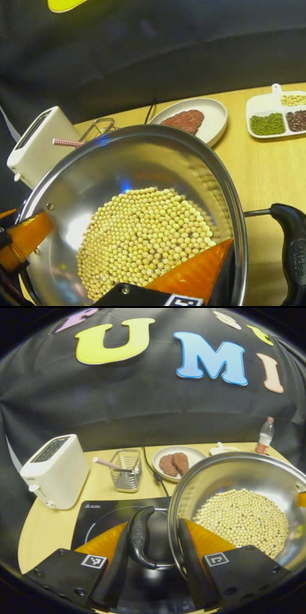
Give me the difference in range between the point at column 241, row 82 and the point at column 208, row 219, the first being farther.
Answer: approx. 14.0 inches
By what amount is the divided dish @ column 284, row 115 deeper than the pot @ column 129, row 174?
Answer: approx. 5.0 inches
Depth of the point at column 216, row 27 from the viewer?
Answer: approx. 17.7 inches
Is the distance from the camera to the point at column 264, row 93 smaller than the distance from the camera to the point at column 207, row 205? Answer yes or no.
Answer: no
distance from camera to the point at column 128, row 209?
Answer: approx. 10.0 inches
